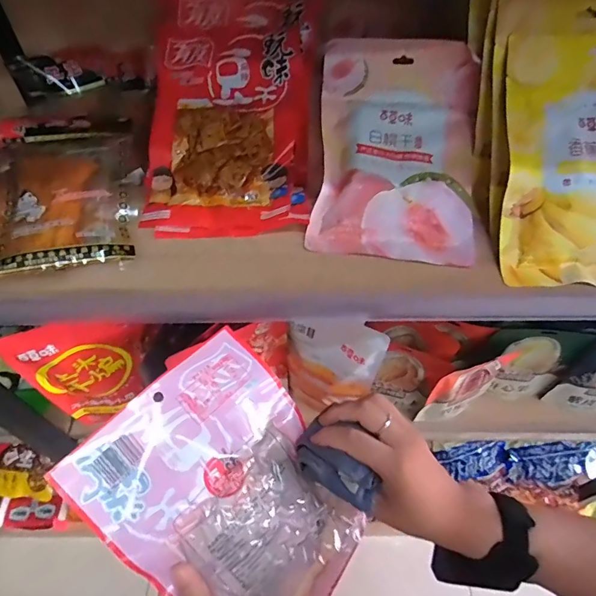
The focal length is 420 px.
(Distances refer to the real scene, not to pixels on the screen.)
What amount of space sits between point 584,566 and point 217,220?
44.0 cm

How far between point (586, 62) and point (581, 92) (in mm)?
26

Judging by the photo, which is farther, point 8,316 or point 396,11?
point 396,11

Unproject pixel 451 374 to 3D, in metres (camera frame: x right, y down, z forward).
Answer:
(0.202, 0.101, 0.558)

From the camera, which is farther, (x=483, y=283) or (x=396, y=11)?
(x=396, y=11)

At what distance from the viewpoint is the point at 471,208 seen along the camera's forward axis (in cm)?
44.9

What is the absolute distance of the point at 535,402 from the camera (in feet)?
2.232

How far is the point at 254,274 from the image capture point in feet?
1.350

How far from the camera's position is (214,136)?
1.547 feet

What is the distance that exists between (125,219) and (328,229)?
8.42 inches

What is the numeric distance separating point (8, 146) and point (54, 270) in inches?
7.51

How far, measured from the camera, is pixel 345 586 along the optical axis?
109.2cm

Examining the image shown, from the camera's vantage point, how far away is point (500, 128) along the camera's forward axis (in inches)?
16.36

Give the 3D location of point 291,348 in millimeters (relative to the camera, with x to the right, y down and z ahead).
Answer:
(-10, 71, 594)

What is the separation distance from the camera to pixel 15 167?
45.5cm

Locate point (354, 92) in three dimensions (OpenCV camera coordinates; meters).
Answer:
(0.063, -0.227, 0.469)

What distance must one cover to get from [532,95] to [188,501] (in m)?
0.461

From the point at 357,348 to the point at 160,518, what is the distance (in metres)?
0.299

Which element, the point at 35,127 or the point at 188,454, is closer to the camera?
the point at 188,454

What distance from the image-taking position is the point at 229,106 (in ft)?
1.587

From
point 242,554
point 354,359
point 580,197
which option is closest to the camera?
point 242,554

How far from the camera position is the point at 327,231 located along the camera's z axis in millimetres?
442

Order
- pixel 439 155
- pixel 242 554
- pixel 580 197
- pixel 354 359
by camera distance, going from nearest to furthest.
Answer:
pixel 242 554, pixel 580 197, pixel 439 155, pixel 354 359
